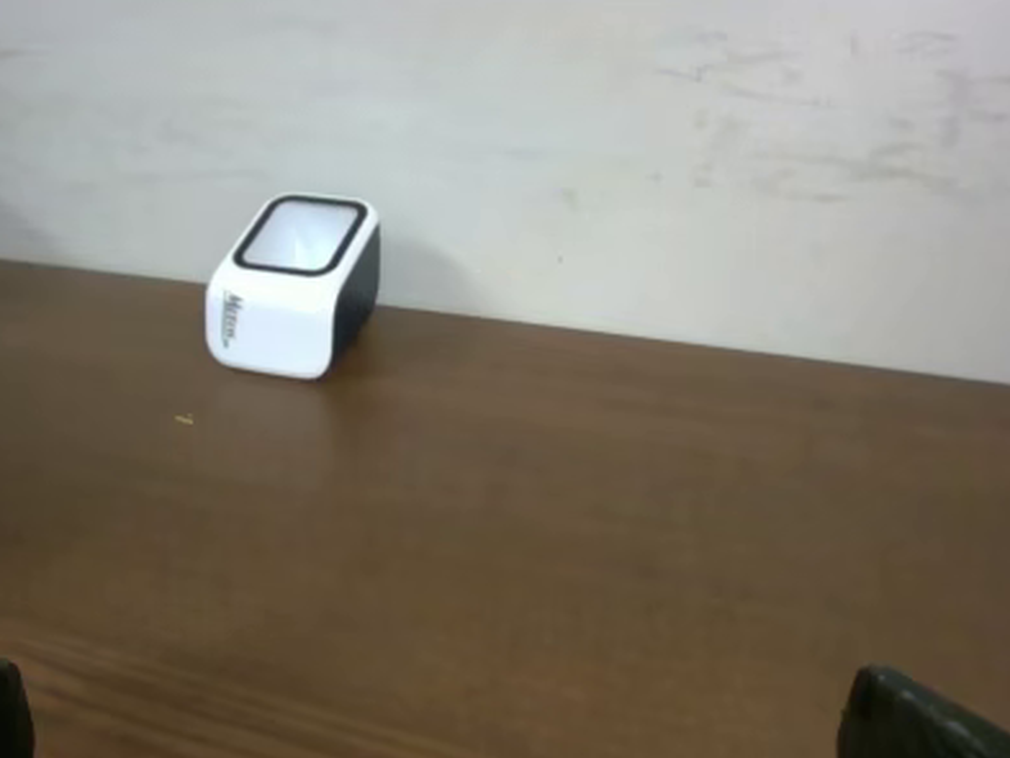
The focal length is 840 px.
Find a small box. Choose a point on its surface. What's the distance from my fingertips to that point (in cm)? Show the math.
Where the fingertips would meet: pixel (430, 707), depth ≈ 9.5 cm
Small box: pixel (299, 273), depth ≈ 53.7 cm
Forward = object depth - fingertip depth = 53.7 - 9.5 = 44.2 cm
Right of the fingertips ≈ -8.5 cm
Down from the fingertips ≈ -11.6 cm
Straight-line distance = √(forward² + right² + down²) = √(44.2² + (-8.5)² + (-11.6)²) = 46.5 cm
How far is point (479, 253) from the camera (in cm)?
61.9
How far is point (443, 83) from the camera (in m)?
0.57
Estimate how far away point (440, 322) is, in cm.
63.5
